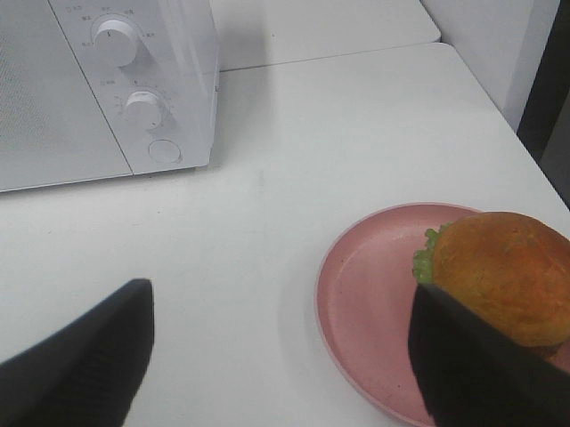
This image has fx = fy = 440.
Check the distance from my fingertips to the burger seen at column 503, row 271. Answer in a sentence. It measures 20.2 cm.
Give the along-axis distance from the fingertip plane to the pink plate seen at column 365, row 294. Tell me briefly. Roughly 23.0 cm ahead of the tips.
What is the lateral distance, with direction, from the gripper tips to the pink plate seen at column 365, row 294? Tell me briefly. 7.4 cm to the right, more or less.
